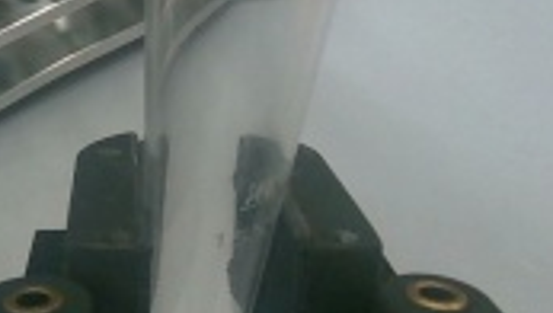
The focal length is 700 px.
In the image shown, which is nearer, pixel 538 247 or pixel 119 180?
pixel 119 180

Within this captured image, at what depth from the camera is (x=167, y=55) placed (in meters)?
0.067

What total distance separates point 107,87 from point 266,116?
0.235 meters

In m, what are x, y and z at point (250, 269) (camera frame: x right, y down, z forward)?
(-0.003, 0.014, 0.087)

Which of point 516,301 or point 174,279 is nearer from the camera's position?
point 174,279

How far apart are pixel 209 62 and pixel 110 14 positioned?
243mm

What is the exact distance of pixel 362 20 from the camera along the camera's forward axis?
1.038 feet

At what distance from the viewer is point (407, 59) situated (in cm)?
29.7

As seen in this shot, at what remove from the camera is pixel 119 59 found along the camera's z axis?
306mm

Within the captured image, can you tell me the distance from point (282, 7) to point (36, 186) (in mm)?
214

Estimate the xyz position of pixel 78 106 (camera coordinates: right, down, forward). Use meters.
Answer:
(-0.083, -0.021, 0.285)

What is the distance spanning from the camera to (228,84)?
0.219 ft

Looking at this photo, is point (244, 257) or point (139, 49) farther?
point (139, 49)

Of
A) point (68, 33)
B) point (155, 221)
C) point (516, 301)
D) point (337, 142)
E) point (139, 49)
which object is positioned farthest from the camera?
point (139, 49)

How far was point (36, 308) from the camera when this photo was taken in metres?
0.068

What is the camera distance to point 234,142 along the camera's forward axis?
0.234 ft

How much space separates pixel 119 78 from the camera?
29.7 cm

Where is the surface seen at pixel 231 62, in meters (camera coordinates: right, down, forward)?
(-0.004, -0.009, 0.065)

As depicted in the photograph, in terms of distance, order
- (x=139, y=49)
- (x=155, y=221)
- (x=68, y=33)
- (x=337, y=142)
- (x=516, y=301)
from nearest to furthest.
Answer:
(x=155, y=221) → (x=516, y=301) → (x=337, y=142) → (x=68, y=33) → (x=139, y=49)

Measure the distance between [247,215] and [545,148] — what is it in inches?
8.02

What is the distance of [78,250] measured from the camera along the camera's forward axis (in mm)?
75

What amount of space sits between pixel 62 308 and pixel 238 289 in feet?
0.086

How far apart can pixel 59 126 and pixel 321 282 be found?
0.221 m
